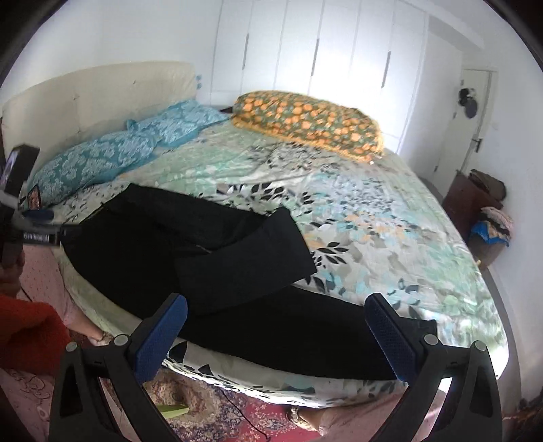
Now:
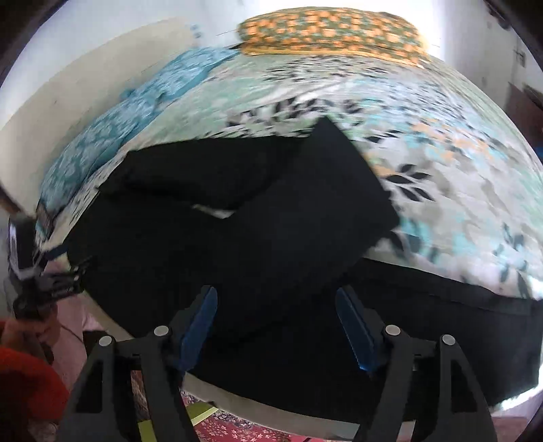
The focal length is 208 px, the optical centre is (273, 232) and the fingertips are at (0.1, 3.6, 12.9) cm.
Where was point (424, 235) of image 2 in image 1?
[337, 281]
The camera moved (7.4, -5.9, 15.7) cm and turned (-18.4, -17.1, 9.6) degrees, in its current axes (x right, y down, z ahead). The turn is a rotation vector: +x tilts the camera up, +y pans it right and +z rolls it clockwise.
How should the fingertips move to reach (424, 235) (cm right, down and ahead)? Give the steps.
In image 1: (337, 281)
Lens distortion: too large to triangulate
Estimated depth ≈ 19.5 cm
Right of the camera ≈ 17.5 cm
Down from the camera ≈ 0.3 cm
From the fingertips = (right, down, depth) − fingertips = (17.5, 0.3, 19.5) − (0.1, 3.6, 12.9) = (17.4, -3.3, 6.6) cm
Between the fingers? no
